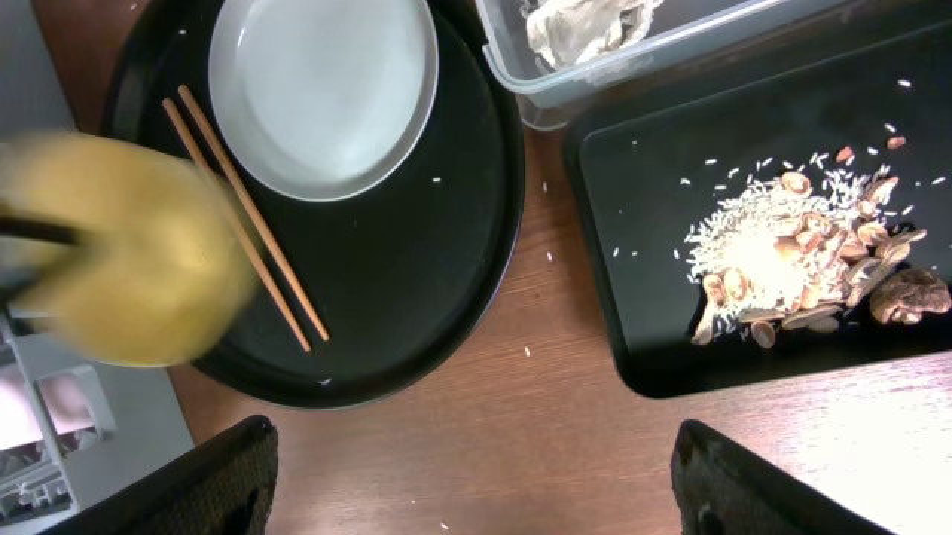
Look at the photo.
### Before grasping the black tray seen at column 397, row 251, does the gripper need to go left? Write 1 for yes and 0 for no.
1

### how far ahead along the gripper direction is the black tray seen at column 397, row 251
~26.9 cm

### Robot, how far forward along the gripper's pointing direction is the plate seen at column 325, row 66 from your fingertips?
~32.4 cm

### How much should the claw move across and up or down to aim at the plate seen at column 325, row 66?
left by 11.4 cm; up by 5.8 cm

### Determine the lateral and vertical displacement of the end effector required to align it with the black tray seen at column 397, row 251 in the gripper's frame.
left by 5.8 cm; down by 7.2 cm

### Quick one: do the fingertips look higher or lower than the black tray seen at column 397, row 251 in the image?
lower

